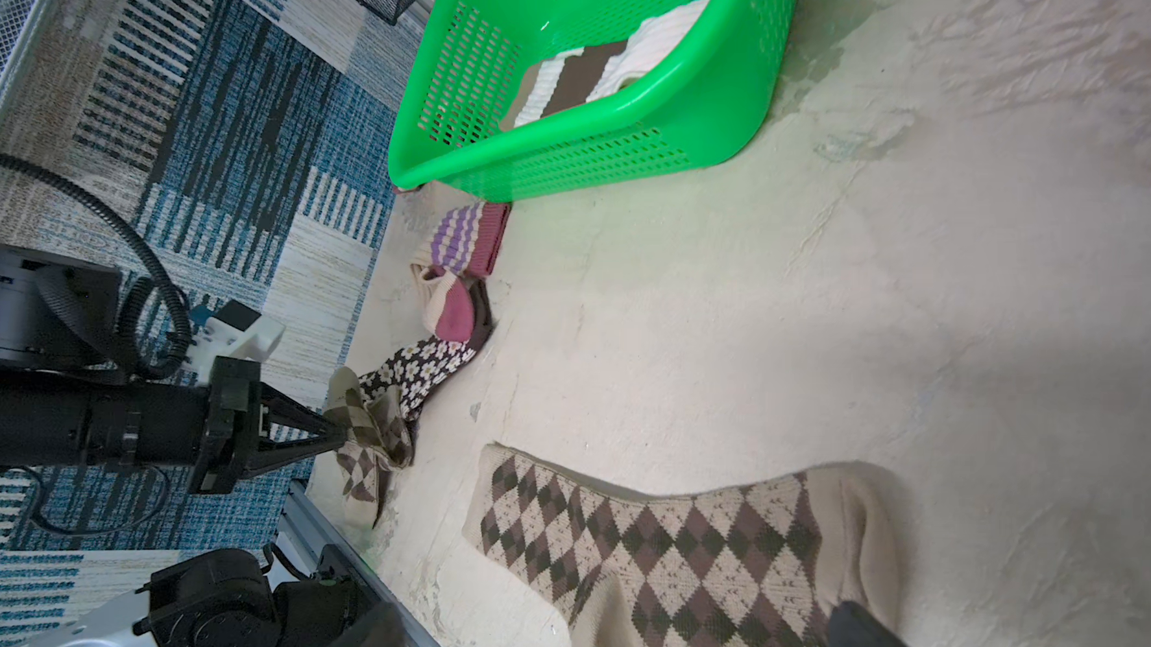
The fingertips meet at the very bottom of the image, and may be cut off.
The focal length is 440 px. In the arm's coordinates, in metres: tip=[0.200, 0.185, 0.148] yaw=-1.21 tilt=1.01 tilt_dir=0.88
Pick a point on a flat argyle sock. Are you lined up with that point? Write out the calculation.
Flat argyle sock: pixel (673, 552)
Going straight down, the gripper lands at: (809, 601)
Gap right in the picture: about -0.070 m
Gap up in the picture: about 0.019 m
Picture right, in the arm's axes = (cos(yaw), sin(yaw)) = (cos(-1.21), sin(-1.21)) = (0.353, -0.936)
Picture up, in the arm's axes = (-sin(yaw), cos(yaw)) = (0.936, 0.353)
Move = gap right * picture right + gap up * picture up = -0.070 * (0.353, -0.936) + 0.019 * (0.936, 0.353) = (-0.007, 0.072) m
New position = tip + move = (0.200, 0.185) + (-0.007, 0.072) = (0.193, 0.257) m
Distance to move = sqrt((-0.007)^2 + 0.072^2) = 0.072 m
Lined up (within 0.02 m)? 0.072 >= 0.02, so no
